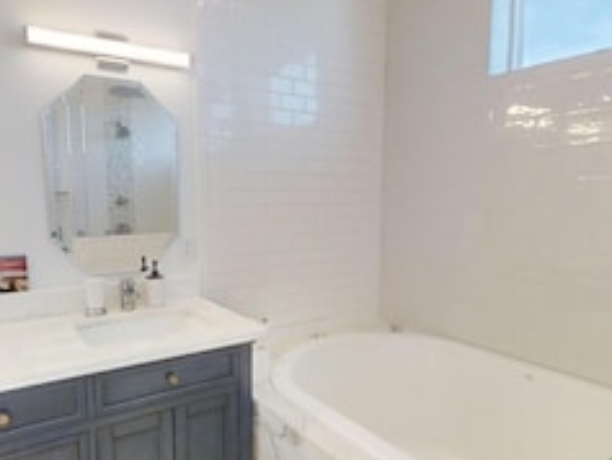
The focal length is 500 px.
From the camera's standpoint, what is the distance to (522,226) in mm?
2223

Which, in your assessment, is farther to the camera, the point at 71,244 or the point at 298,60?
the point at 298,60

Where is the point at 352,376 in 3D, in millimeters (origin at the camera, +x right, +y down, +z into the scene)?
(175, 680, 2353)

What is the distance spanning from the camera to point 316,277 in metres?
2.54

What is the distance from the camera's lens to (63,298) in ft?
5.82

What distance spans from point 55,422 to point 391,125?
6.86 ft

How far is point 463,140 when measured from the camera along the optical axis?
2.40m

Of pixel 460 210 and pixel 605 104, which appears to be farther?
pixel 460 210

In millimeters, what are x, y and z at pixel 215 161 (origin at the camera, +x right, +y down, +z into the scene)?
(-425, -293, 2144)

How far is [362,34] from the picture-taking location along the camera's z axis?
2620 mm

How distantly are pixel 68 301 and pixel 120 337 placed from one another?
24cm

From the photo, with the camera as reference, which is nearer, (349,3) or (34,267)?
(34,267)

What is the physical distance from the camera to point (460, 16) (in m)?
2.37

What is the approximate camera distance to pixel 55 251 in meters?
1.75

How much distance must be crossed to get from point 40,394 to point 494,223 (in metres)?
1.91

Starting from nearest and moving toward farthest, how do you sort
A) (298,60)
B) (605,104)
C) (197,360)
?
(197,360)
(605,104)
(298,60)

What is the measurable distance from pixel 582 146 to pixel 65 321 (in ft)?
6.63

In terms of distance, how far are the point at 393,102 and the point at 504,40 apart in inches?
22.6

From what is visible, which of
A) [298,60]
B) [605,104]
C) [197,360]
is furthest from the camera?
[298,60]

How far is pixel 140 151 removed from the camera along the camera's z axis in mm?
1958

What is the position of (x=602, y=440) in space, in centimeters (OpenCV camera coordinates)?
(102, 76, 193)

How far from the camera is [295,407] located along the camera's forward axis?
1.68m

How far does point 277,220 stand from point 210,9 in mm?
964
